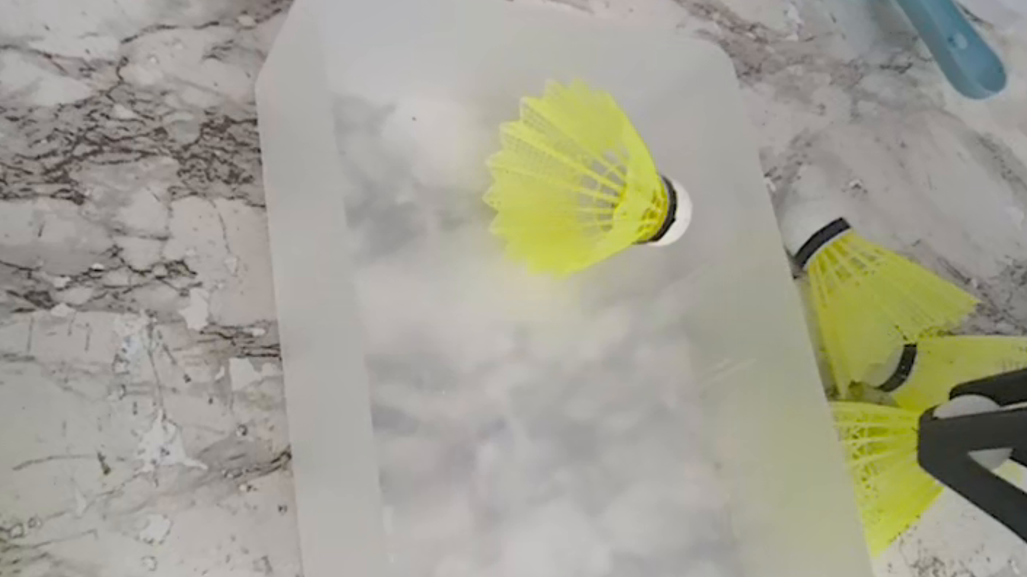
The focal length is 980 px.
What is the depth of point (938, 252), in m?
0.48
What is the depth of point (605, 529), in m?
0.34
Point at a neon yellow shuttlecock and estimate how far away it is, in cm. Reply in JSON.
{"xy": [580, 198], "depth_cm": 33.2}
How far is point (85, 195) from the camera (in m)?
0.29
